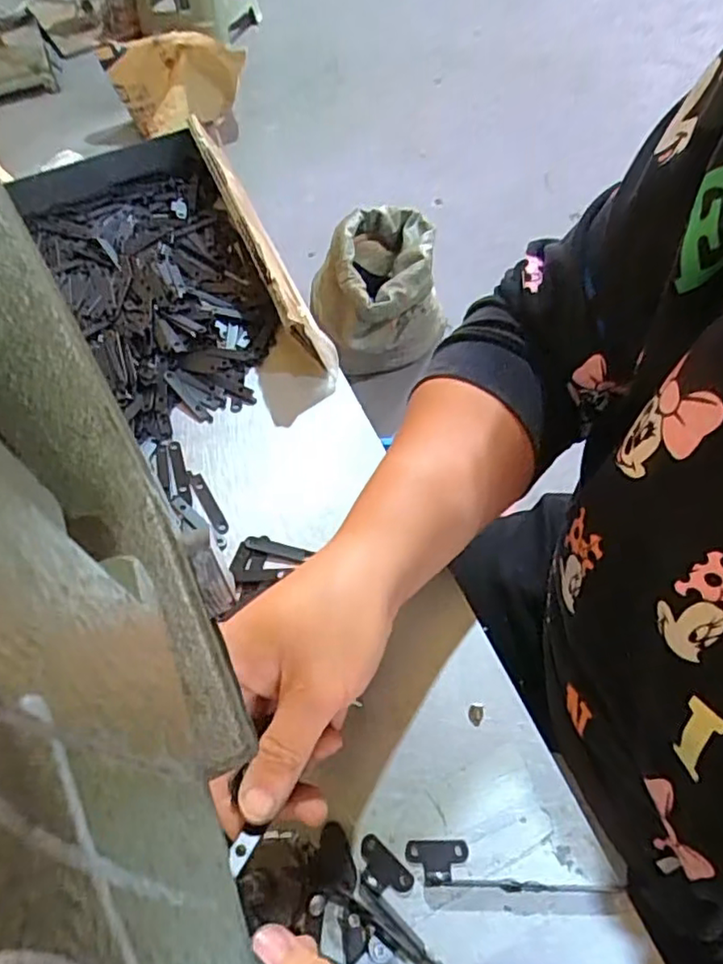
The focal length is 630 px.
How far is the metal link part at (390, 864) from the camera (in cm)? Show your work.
Edge pixels: (361, 840), (410, 891)
Real span ≈ 3.3 cm
Span in the image = √((410 − 361)² + (891 − 840)²) = 71 px
Distance = focal length × real span / span in the image = 630 × 3.3 / 71 = 29.3 cm
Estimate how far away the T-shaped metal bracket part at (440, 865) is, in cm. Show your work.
Edge pixels: (405, 856), (468, 856)
Real span ≈ 3.0 cm
Span in the image = 468 − 405 = 63 px
Distance = focal length × real span / span in the image = 630 × 3.0 / 63 = 30.0 cm
